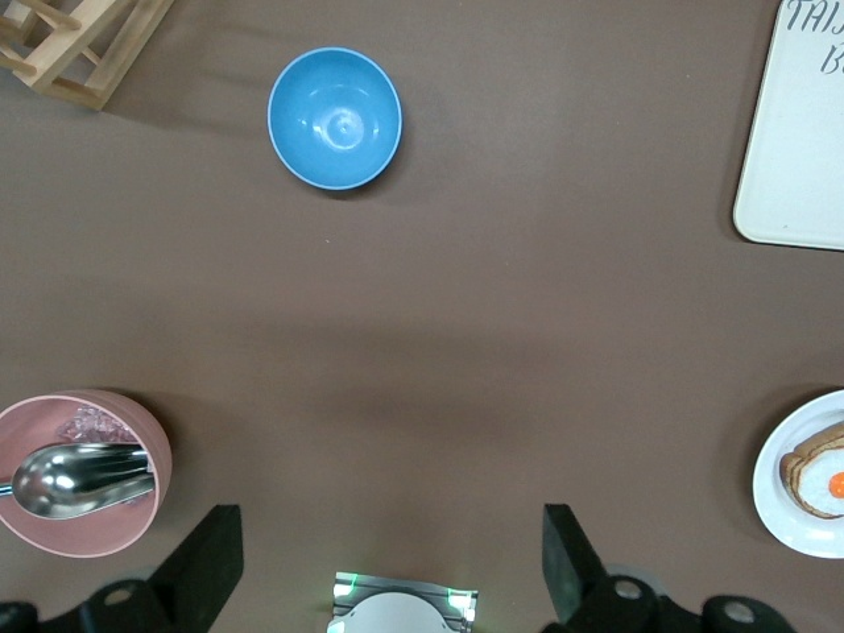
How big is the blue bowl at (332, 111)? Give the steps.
True span ≈ 13.6 cm
Edges: (334, 48), (334, 189)
Span in the image = 189 − 48 = 141 px
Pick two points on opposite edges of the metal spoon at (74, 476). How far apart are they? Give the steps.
True span ≈ 8.4 cm
Edges: (70, 445), (81, 514)
Span in the image = √((81 − 70)² + (514 − 445)²) = 70 px
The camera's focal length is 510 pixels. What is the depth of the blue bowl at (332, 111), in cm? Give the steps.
Depth = focal length × true span / span in the image = 510 × 13.6 / 141 = 49.2 cm
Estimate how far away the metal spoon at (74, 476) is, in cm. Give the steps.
Depth = focal length × true span / span in the image = 510 × 8.4 / 70 = 61.2 cm
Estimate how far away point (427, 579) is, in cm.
68.3
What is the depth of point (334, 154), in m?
0.553
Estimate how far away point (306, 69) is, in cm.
50.8
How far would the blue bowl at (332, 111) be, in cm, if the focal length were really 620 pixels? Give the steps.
Depth = focal length × true span / span in the image = 620 × 13.6 / 141 = 59.8 cm
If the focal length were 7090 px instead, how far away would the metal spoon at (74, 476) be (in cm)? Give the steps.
Depth = focal length × true span / span in the image = 7090 × 8.4 / 70 = 850.8 cm
